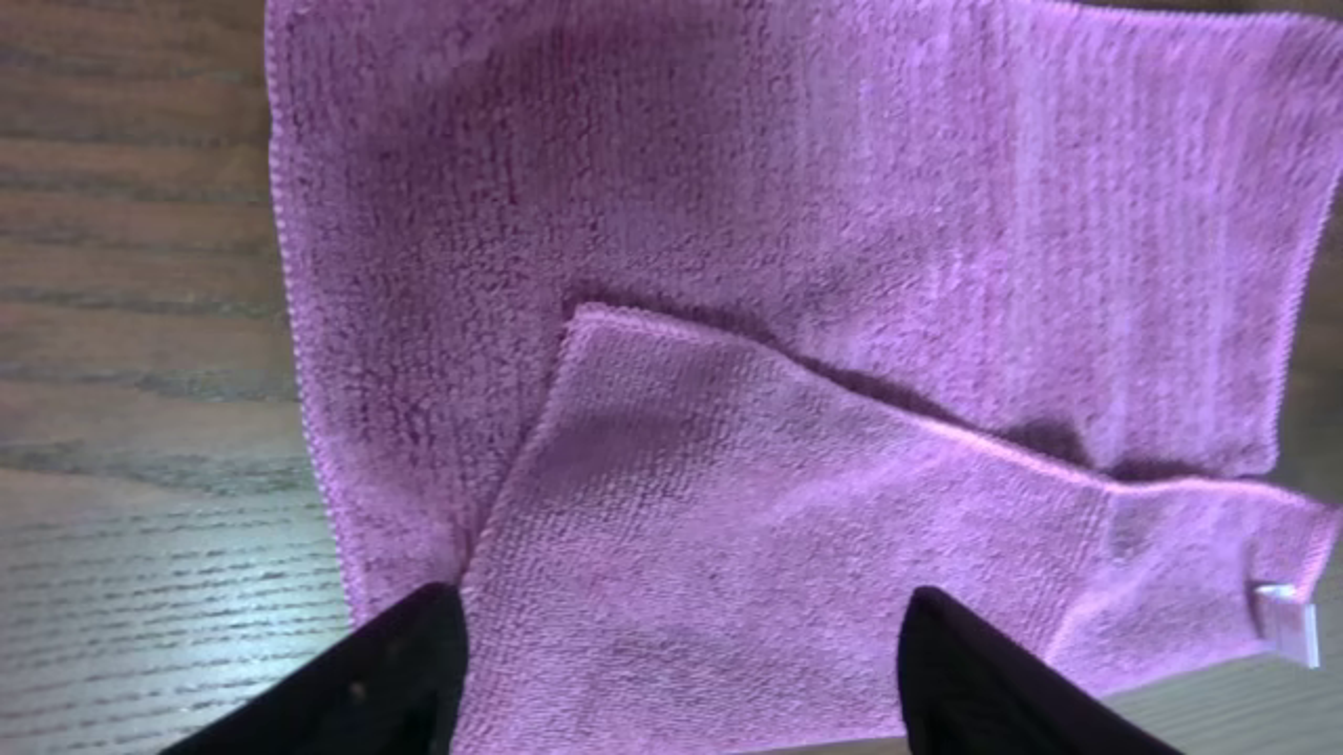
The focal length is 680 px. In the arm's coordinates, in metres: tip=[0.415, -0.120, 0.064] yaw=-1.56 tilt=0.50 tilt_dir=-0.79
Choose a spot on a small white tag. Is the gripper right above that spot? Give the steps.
Small white tag: at (1285, 615)
Spot straight below the gripper: (562, 487)
Error right in the image ≈ 0.293 m
Error up in the image ≈ -0.080 m
Image right, in the arm's axes = (cos(yaw), sin(yaw)) = (cos(-1.56), sin(-1.56)) = (0.011, -1.000)
Image up, in the arm's axes = (-sin(yaw), cos(yaw)) = (1.000, 0.011)
Move = error right × image right + error up × image up = 0.293 × (0.011, -1.000) + (-0.080) × (1.000, 0.011) = (-0.077, -0.294) m
New position = tip + move = (0.415, -0.120) + (-0.077, -0.294) = (0.338, -0.414) m
Length of the move = √((-0.077)² + (-0.294)²) = 0.304 m
Lined up (within 0.02 m)? 0.304 ≥ 0.02, so no
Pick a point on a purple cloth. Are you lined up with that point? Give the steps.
Purple cloth: at (735, 510)
Spot straight below the gripper: (562, 487)
Error right in the image ≈ 0.046 m
Error up in the image ≈ -0.010 m
Image right, in the arm's axes = (cos(yaw), sin(yaw)) = (cos(-1.56), sin(-1.56)) = (0.011, -1.000)
Image up, in the arm's axes = (-sin(yaw), cos(yaw)) = (1.000, 0.011)
Move = error right × image right + error up × image up = 0.046 × (0.011, -1.000) + (-0.010) × (1.000, 0.011) = (-0.009, -0.046) m
New position = tip + move = (0.415, -0.120) + (-0.009, -0.046) = (0.406, -0.166) m
Length of the move = √((-0.009)² + (-0.046)²) = 0.047 m
Lined up (within 0.02 m)? 0.047 ≥ 0.02, so no
